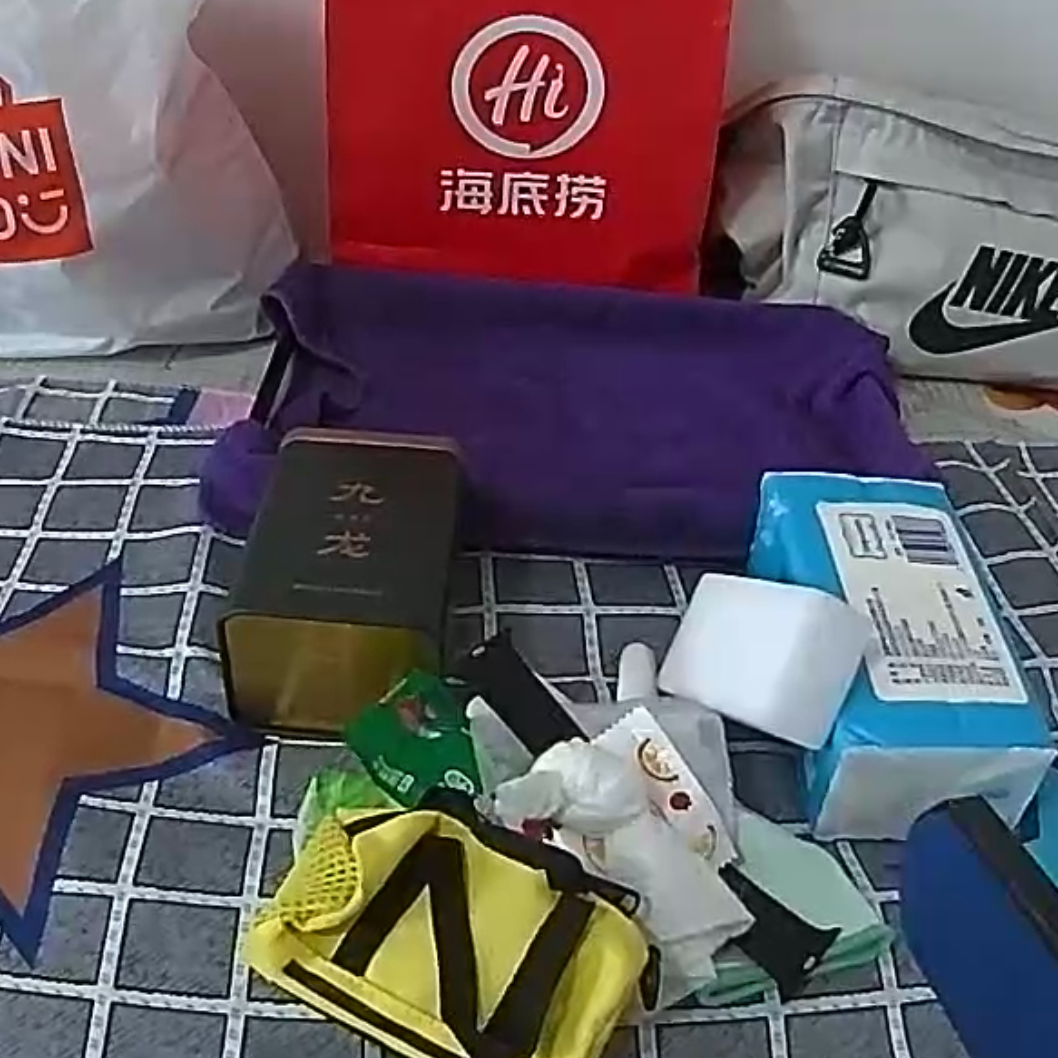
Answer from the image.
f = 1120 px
If a lid made to fit the Miniso plastic bag seen at (68,180) were put over the white sponge block seen at (773,656), would it be too small?
Options: no | yes
no

If the white sponge block seen at (773,656) and the green packet seen at (420,746) are sorted by x with reverse=True, which ends up last, the green packet seen at (420,746) or the white sponge block seen at (773,656)?
Options: the white sponge block | the green packet
the green packet

A box must be placed so both the brown star and the green packet seen at (420,746) are to its left in the image. Which one should it sit just beside, the brown star or the green packet seen at (420,746)?
Options: the brown star | the green packet
the green packet

After img = np.fliplr(img), which side of the brown star is the white sponge block seen at (773,656) on, right or left?
Options: left | right
left

